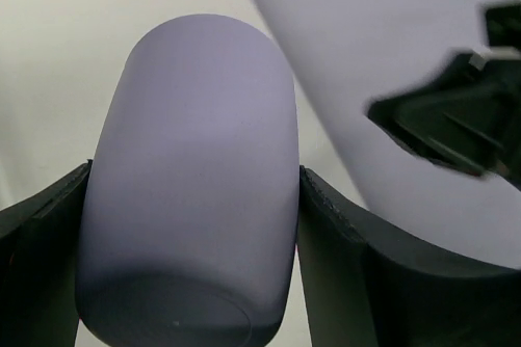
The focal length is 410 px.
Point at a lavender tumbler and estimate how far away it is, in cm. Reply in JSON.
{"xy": [190, 176], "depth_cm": 10.4}
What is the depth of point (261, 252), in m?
0.10
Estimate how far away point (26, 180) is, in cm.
48.5
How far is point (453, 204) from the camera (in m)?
0.77
